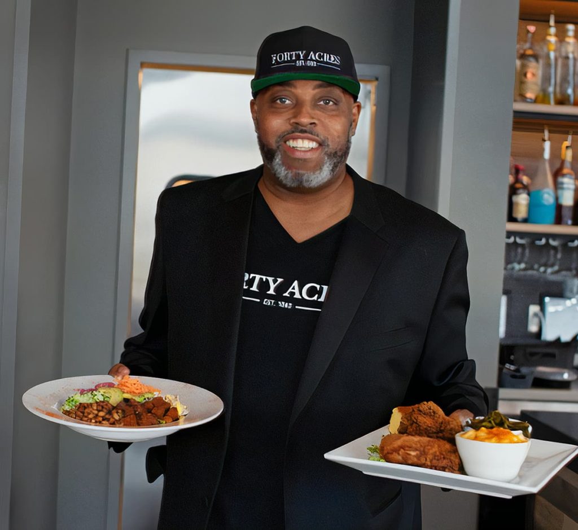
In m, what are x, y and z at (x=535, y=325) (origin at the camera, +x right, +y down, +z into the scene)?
(0.97, 0.24, 2.90)

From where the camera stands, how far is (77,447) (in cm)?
308

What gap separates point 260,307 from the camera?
1.61 metres

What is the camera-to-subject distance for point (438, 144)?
2586mm

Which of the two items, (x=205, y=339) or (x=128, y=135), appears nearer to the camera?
(x=205, y=339)

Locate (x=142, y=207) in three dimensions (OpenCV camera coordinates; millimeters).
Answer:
(-612, -238, 3084)

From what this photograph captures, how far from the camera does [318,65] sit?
1599 millimetres

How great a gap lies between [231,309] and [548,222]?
165 cm

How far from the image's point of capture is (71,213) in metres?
3.05

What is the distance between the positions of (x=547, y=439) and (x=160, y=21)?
218 cm

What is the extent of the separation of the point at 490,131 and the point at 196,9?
1.33 m

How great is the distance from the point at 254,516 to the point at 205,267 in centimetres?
56

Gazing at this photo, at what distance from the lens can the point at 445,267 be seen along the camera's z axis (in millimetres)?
1669

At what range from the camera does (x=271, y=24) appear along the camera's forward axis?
3.08 m

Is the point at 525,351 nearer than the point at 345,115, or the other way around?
the point at 345,115

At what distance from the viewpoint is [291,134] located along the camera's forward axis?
5.34 feet

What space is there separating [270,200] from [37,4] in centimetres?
129

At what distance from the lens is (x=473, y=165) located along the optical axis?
2.56 meters

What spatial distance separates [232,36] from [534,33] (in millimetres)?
1214

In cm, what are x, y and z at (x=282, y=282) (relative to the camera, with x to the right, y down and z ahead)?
(-1, 4, 162)
